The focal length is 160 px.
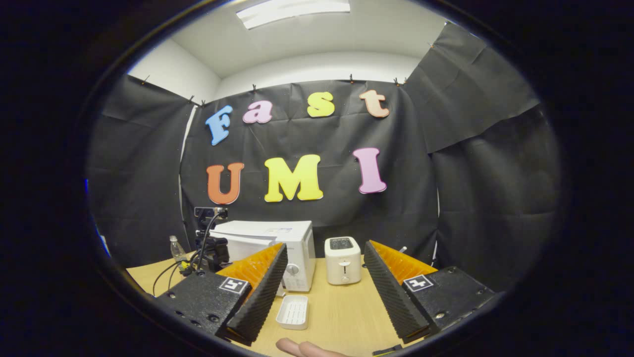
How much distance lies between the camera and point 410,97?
904 millimetres

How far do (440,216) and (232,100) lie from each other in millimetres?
1831

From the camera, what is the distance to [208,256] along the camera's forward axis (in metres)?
0.21

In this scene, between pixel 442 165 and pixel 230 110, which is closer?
pixel 442 165

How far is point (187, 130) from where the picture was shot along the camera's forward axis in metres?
0.97

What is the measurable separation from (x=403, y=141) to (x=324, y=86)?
2.446 ft

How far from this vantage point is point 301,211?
0.89 m

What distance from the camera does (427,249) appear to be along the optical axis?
0.79 metres

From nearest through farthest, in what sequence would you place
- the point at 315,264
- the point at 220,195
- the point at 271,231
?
the point at 271,231 < the point at 315,264 < the point at 220,195

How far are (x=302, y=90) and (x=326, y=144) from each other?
1.764 ft

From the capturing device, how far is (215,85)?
58.93 inches

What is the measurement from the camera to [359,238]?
0.85 metres

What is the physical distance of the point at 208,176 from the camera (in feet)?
3.05

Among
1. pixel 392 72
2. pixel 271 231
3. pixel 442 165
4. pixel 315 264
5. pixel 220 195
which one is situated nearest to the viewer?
pixel 271 231

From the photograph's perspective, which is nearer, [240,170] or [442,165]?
[442,165]

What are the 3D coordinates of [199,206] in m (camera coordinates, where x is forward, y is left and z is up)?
(0.896, 0.843, -0.200)

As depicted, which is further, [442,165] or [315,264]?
[442,165]

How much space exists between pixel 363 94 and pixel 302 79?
0.53 m

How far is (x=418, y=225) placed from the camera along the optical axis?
0.82 metres

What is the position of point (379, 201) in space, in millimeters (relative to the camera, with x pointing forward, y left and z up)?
(867, -359, -126)

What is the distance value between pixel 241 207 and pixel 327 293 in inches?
29.43

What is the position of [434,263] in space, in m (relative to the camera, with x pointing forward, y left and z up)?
(0.723, -0.800, -0.628)

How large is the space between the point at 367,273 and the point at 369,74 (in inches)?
63.11
